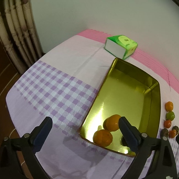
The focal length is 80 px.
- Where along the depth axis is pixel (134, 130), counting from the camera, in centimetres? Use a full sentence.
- The distance from the camera to pixel (134, 130) is 7.4 cm.
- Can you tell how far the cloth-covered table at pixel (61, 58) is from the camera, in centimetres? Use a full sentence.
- From the lens, the cloth-covered table at pixel (61, 58) is about 28.4 cm away.
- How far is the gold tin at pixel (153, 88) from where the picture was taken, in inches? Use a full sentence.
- The gold tin at pixel (153, 88) lies at roughly 9.3 in from the camera.
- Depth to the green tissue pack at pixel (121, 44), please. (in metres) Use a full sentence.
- Measured from the camera, the green tissue pack at pixel (121, 44) is 0.269 m away.
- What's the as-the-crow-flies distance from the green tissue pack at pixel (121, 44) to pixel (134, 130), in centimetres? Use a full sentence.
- The distance of the green tissue pack at pixel (121, 44) from pixel (134, 130) is about 29.7 cm.
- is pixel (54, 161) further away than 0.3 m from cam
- nope
